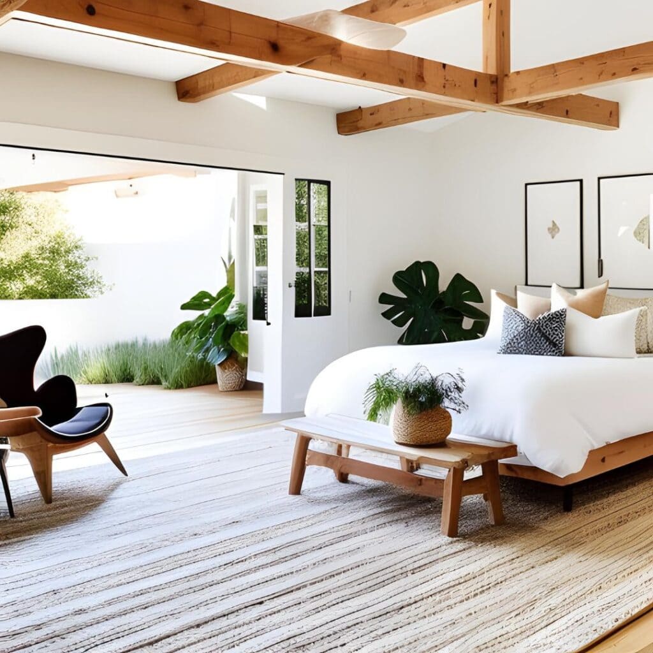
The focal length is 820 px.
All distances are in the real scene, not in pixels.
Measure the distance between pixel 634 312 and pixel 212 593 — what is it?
130 inches

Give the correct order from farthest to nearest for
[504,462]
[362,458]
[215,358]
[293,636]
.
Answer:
[215,358] → [362,458] → [504,462] → [293,636]

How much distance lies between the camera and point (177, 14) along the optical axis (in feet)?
11.8

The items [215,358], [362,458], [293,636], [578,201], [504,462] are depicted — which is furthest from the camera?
[215,358]

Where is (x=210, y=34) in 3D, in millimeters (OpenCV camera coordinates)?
(-525, -1324, 3699)

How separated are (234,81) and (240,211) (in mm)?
2793

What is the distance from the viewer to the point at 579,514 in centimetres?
412

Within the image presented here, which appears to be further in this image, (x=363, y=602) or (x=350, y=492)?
(x=350, y=492)

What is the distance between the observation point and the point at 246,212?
8094 mm

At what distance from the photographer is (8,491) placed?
4035 mm

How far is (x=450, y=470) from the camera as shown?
12.4ft

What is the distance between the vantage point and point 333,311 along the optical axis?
711 cm

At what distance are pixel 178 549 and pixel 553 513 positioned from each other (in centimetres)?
188

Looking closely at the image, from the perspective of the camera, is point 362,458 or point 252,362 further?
point 252,362

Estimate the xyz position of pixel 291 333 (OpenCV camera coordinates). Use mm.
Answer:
(-294, 56, 6781)

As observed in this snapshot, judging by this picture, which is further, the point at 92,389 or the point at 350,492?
the point at 92,389

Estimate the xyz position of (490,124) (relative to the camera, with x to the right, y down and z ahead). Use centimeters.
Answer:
(151, -186, 750)

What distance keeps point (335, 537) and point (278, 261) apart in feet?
11.1

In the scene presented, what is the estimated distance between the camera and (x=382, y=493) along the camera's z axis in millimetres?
4508

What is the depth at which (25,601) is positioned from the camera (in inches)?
122

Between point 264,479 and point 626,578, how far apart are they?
7.10 feet

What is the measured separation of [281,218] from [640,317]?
289 centimetres

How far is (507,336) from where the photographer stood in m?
5.22
